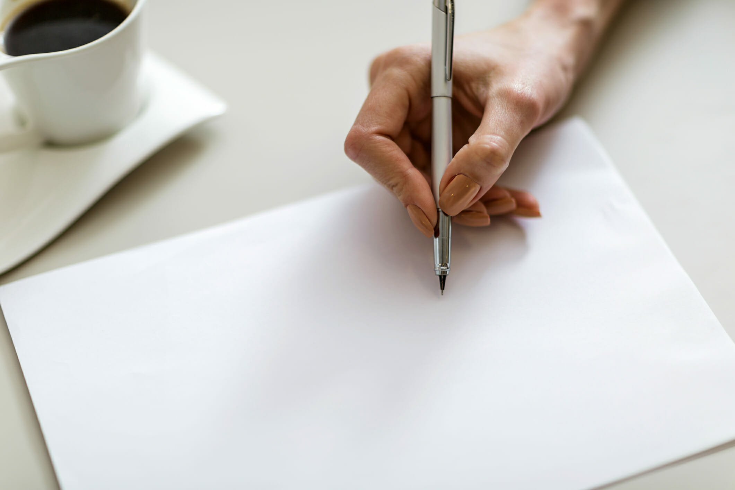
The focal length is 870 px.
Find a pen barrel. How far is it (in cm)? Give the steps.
Position in the image: (440, 139)
Endpoints: (437, 206), (443, 97)
Size in pixels = √((443 − 437)² + (206 − 97)²) = 109 px
Physical size ≈ 4.8 cm
Depth = focal length × physical size ÷ size in pixels = 870 × 4.8 ÷ 109 = 38.3 cm
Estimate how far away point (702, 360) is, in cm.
35.4
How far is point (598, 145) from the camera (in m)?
0.426
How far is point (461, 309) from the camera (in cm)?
37.2
